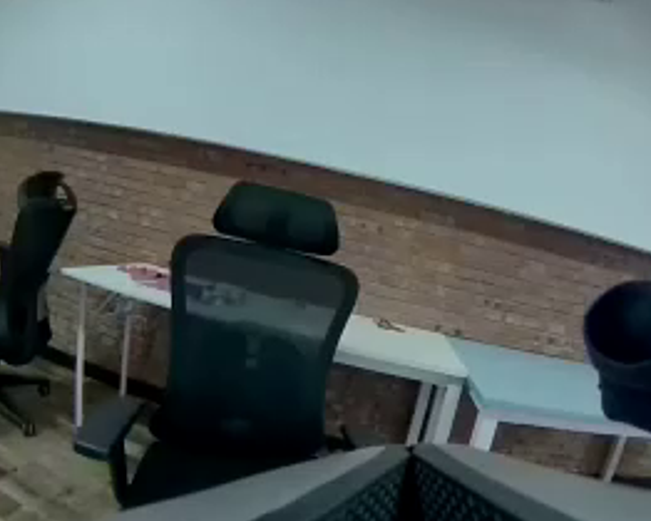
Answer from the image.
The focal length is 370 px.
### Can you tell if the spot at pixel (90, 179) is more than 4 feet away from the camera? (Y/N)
Y

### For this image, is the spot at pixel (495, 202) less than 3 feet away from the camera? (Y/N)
N

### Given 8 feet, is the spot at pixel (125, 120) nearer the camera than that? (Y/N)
Y

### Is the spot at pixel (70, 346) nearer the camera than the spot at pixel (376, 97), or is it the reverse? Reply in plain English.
Closer: the spot at pixel (376, 97)

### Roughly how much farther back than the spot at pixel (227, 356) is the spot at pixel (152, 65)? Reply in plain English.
Around 2.6 feet deeper.

